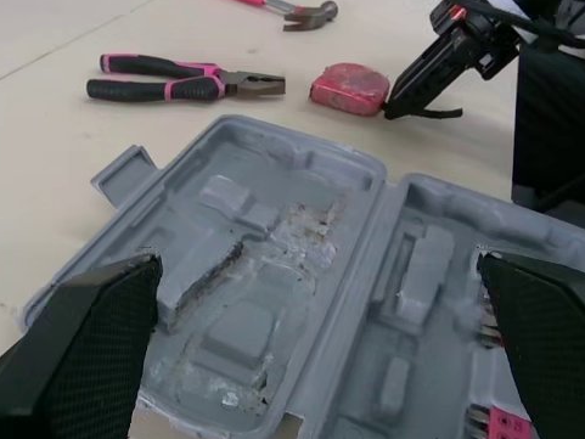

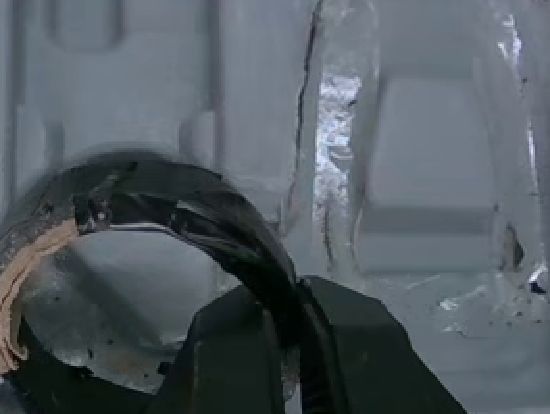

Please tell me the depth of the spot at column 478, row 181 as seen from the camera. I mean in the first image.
In camera coordinates, the spot at column 478, row 181 has a depth of 34.3 cm.

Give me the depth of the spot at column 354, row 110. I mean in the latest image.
Looking through the camera, the spot at column 354, row 110 is about 15.4 cm away.

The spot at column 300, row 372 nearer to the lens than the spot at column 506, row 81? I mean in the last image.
Yep.

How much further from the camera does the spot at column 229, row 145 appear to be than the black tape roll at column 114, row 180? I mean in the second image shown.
Depth-wise, the spot at column 229, row 145 exceeds the black tape roll at column 114, row 180 by 6.0 cm.

